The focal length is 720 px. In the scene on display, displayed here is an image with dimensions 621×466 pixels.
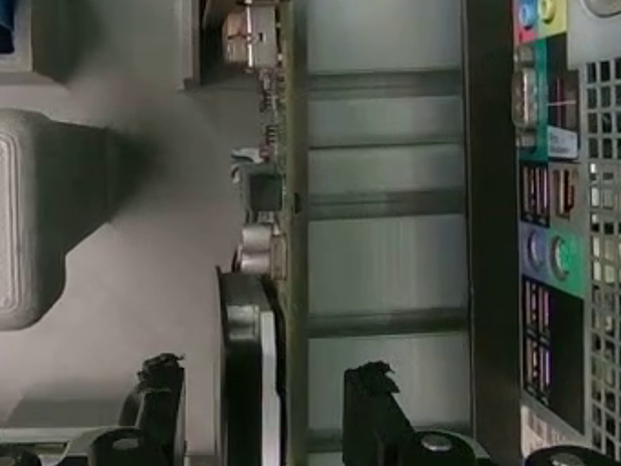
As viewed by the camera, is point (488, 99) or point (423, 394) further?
point (423, 394)

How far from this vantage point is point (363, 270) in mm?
245

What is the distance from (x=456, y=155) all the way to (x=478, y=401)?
79 millimetres

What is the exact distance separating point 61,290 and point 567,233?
0.146 metres

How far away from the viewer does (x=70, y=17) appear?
21.3cm

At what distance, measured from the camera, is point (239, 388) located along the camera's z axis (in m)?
0.160

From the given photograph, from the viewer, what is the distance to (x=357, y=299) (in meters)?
0.246

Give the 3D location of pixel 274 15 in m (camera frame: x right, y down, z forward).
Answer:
(-0.008, -0.046, 0.147)

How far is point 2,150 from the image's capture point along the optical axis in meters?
0.085

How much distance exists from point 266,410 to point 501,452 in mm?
109

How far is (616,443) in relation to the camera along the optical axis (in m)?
0.187

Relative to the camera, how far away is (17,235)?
0.087 metres

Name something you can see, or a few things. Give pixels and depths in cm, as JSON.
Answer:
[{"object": "gpu", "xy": [250, 310], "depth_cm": 16.1}]

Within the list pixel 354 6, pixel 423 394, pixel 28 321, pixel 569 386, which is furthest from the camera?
pixel 423 394

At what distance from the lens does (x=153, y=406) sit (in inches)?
4.94

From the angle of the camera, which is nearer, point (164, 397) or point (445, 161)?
point (164, 397)

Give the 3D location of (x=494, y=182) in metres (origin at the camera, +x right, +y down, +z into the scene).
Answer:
(0.056, -0.016, 0.227)

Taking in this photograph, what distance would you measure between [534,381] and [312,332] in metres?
0.070
